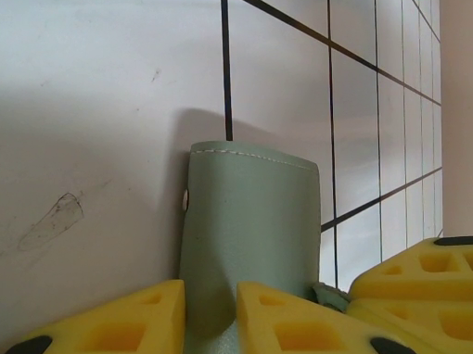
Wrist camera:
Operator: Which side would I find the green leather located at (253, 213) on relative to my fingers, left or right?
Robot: right
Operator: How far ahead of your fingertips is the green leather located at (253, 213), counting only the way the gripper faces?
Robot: approx. 18 millimeters
